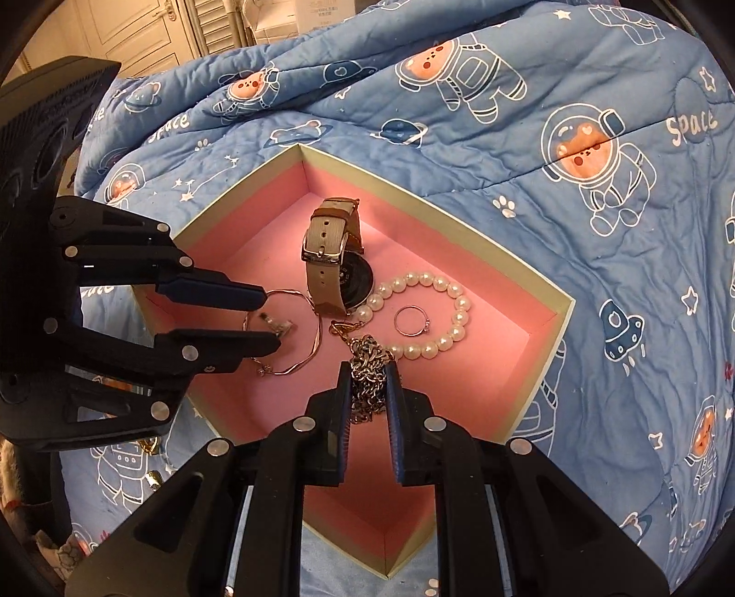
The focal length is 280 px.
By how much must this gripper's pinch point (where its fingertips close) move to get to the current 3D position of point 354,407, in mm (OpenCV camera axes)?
(-7, 17, 1)

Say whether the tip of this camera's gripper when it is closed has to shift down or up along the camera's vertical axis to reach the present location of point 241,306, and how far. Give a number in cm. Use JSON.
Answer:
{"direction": "up", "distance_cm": 3.1}

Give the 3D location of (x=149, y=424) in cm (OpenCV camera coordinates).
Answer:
(-7.2, 4.2, 6.5)

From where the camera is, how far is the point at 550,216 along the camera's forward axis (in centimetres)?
17.7

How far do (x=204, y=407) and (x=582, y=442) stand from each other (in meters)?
0.207

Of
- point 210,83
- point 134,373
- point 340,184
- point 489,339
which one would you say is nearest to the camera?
point 134,373

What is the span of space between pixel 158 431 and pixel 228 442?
34 millimetres

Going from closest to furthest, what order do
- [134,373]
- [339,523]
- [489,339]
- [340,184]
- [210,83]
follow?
[134,373], [339,523], [489,339], [340,184], [210,83]

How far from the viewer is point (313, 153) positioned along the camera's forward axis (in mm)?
170

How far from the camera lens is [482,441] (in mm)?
73

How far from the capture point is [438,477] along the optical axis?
6.2 cm

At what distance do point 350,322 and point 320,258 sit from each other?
1.95 inches

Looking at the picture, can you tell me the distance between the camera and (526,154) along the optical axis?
0.175 m

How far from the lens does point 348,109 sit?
24.0cm

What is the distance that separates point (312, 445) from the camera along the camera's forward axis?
0.073m

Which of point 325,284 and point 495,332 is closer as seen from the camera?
point 325,284

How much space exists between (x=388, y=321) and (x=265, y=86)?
0.895 feet

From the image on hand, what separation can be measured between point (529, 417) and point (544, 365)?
5.4 cm

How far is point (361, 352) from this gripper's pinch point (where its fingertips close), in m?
0.013

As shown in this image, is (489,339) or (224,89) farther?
(224,89)

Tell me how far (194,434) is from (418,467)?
0.458 ft

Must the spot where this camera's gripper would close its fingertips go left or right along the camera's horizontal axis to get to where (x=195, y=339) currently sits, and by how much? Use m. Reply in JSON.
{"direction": "left", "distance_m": 0.071}

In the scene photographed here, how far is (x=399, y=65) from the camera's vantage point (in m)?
0.189

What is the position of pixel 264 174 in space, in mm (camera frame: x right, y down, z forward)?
(-68, -81, 167)

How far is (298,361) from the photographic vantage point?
153mm

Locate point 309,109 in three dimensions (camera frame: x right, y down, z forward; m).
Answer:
(-0.063, -0.208, 0.261)

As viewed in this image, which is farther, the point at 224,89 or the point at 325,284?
the point at 224,89
